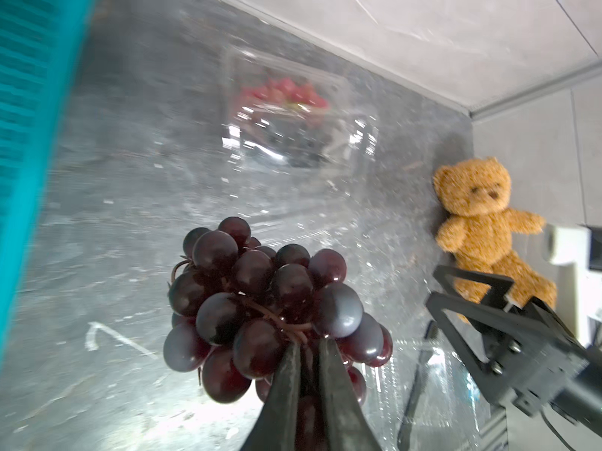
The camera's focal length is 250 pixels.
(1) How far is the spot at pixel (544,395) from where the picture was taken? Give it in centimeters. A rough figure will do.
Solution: 18 centimeters
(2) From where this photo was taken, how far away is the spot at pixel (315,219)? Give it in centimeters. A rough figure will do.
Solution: 38 centimeters
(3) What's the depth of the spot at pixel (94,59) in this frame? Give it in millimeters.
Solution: 262 millimeters
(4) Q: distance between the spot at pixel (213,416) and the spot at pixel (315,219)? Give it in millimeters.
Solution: 262 millimeters
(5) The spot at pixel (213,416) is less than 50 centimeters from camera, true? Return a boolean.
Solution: True
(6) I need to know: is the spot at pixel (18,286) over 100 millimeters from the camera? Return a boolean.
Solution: True
